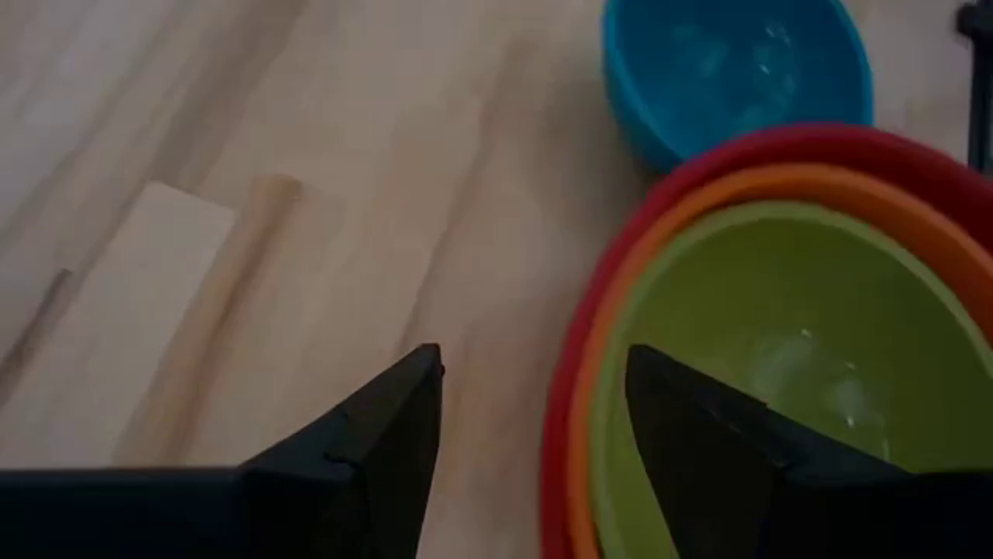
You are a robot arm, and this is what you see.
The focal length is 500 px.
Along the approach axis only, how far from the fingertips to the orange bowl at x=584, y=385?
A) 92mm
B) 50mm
B
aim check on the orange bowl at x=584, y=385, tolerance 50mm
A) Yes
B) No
A
